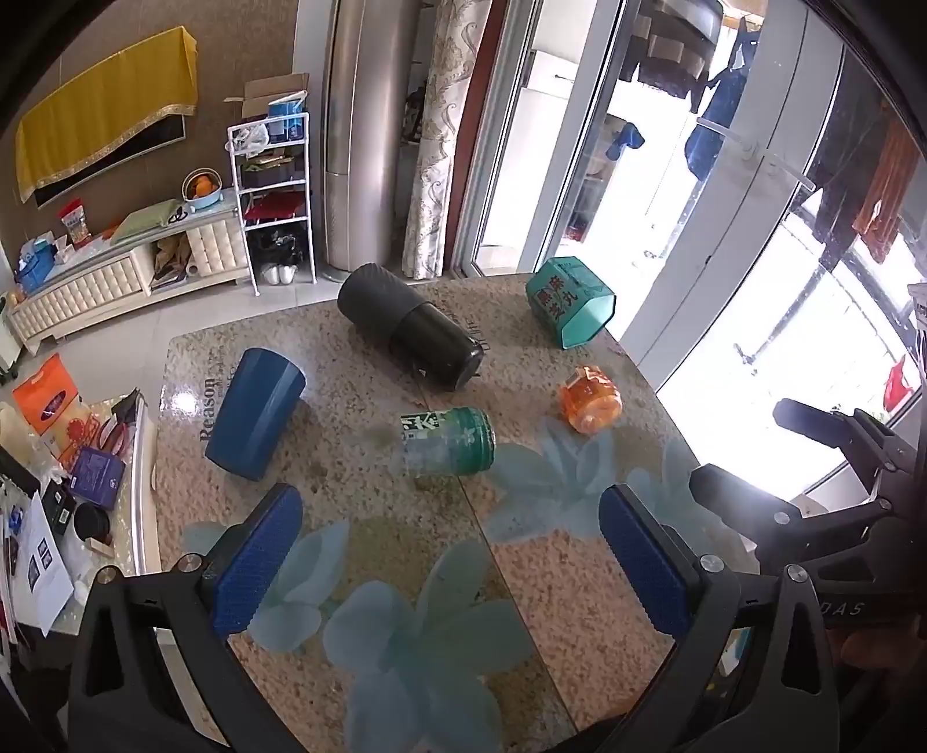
### If I add a logo on one half, which half makes it overlap the blue cup, right or left?
left

### Reading the photo row by row from the bottom, which of the green bottle at pixel (452, 442) or the black flask would you reach first?
the green bottle

### With x increasing rightward, is the step dx from the image centre to the blue cup positive?
no

### Zoomed in at the top of this image and scrolling down, which of the black flask or the green bottle at pixel (452, 442) comes into view first?
the black flask

